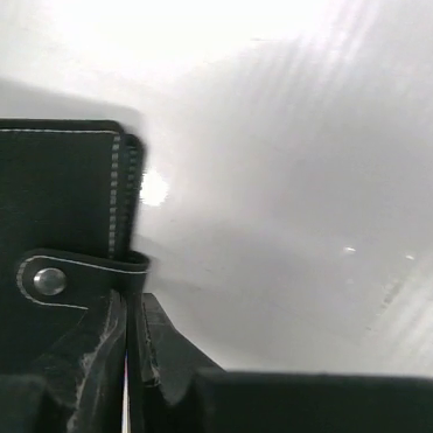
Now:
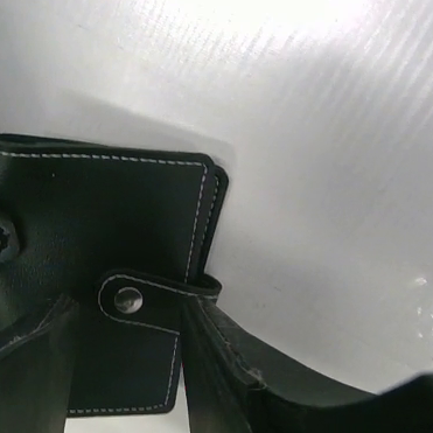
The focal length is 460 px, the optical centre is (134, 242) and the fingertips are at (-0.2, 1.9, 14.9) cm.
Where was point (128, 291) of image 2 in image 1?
[49, 272]
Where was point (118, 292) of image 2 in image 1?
[38, 273]
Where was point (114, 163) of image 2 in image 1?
[17, 136]
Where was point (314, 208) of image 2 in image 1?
[235, 177]
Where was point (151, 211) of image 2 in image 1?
[65, 186]
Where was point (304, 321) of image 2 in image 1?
[238, 298]
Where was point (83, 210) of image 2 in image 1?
out of view
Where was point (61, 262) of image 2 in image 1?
out of view
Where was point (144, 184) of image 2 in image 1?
[52, 157]
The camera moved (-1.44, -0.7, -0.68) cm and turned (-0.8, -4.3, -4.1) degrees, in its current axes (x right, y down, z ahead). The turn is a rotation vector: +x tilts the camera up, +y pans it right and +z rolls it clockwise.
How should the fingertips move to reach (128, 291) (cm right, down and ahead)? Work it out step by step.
Match in image 1: (49, 272)
Lens distortion: small
With the camera's turn undone = (49, 272) rotated by (0.8, 4.3, 4.1) degrees = (83, 260)
Disparity in x = 83 - 128 = -45 px
Pixels from centre = 83 - 134 = -51 px
Depth = (focal length * move right - pixels from centre * move ahead) / disparity = (460 * (-1.44) - (-51) * (-0.68)) / (-45) = (-662.4 - 34.68) / (-45) = -697.08 / (-45) = 15.5 cm
Right of the camera = (x - centre x) * depth / focal length = (128 - 134) * 15.5 / 460 = -0.2 cm
Down from the camera = (y - centre y) * depth / focal length = (291 - 242) * 15.5 / 460 = 1.7 cm
From the fingertips = (right, down, depth) - fingertips = (-0.2, 1.7, 15.5) - (-0.2, 1.9, 14.9) = (0.0, -0.2, 0.6) cm
Between the fingers? maybe
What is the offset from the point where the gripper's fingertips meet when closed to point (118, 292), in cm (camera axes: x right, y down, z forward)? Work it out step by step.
Match in image 1: (38, 273)
Lens distortion: small
With the camera's turn undone = (38, 273) rotated by (0.8, 4.3, 4.1) degrees = (72, 261)
Disparity in x = 72 - 118 = -46 px
Pixels from centre = 72 - 134 = -62 px
Depth = (focal length * move right - pixels from centre * move ahead) / disparity = (460 * (-1.44) - (-62) * (-0.68)) / (-46) = (-662.4 - 42.16) / (-46) = -704.56 / (-46) = 15.3 cm
Right of the camera = (x - centre x) * depth / focal length = (118 - 134) * 15.3 / 460 = -0.5 cm
Down from the camera = (y - centre y) * depth / focal length = (292 - 242) * 15.3 / 460 = 1.7 cm
From the fingertips = (right, down, depth) - fingertips = (-0.5, 1.7, 15.3) - (-0.2, 1.9, 14.9) = (-0.3, -0.2, 0.4) cm
Between the fingers? yes
